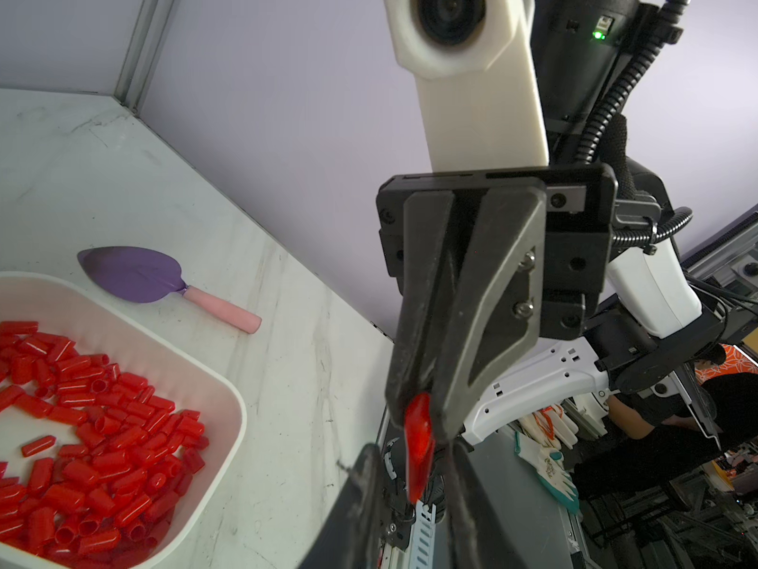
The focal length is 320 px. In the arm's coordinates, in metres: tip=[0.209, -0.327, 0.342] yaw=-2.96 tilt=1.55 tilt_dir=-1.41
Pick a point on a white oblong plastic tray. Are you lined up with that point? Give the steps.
White oblong plastic tray: pixel (45, 299)
Going straight down, the gripper lands at: (418, 461)
Gap right in the image ≈ -0.219 m
Gap up in the image ≈ 0.191 m
Image right, in the arm's axes = (cos(yaw), sin(yaw)) = (cos(-2.96), sin(-2.96)) = (-0.984, -0.181)
Image up, in the arm's axes = (-sin(yaw), cos(yaw)) = (0.181, -0.984)
Move = gap right · image right + gap up · image up = -0.219 · (-0.984, -0.181) + 0.191 · (0.181, -0.984) = (0.250, -0.148) m
Target = tip + move = (0.209, -0.327) + (0.250, -0.148) = (0.459, -0.475) m
Length of the move = √(0.250² + (-0.148)²) = 0.291 m
Lined up (within 0.02 m)? 0.291 ≥ 0.02, so no
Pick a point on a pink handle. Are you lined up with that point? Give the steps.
Pink handle: pixel (238, 316)
Going straight down, the gripper lands at: (418, 461)
Gap right in the image ≈ -0.084 m
Gap up in the image ≈ 0.313 m
Image right, in the arm's axes = (cos(yaw), sin(yaw)) = (cos(-2.96), sin(-2.96)) = (-0.984, -0.181)
Image up, in the arm's axes = (-sin(yaw), cos(yaw)) = (0.181, -0.984)
Move = gap right · image right + gap up · image up = -0.084 · (-0.984, -0.181) + 0.313 · (0.181, -0.984) = (0.139, -0.293) m
Target = tip + move = (0.209, -0.327) + (0.139, -0.293) = (0.348, -0.620) m
Length of the move = √(0.139² + (-0.293)²) = 0.324 m
Lined up (within 0.02 m)? 0.324 ≥ 0.02, so no
